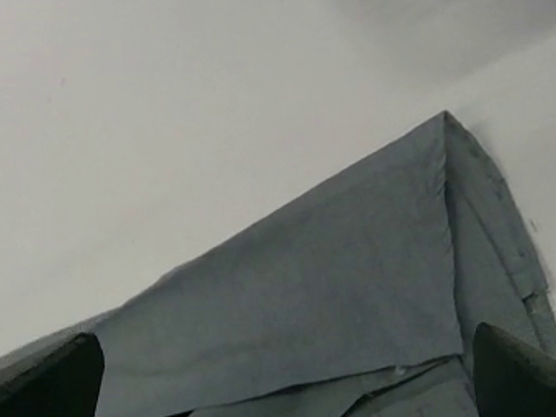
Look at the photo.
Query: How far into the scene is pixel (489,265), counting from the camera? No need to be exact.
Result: 32 centimetres
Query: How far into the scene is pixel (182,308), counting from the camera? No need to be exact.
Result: 38 centimetres
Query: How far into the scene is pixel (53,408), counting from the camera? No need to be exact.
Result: 12 centimetres
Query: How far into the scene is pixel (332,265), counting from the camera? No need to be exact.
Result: 35 centimetres
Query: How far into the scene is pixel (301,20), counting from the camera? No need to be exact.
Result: 42 centimetres
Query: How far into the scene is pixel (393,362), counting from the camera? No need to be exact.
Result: 31 centimetres
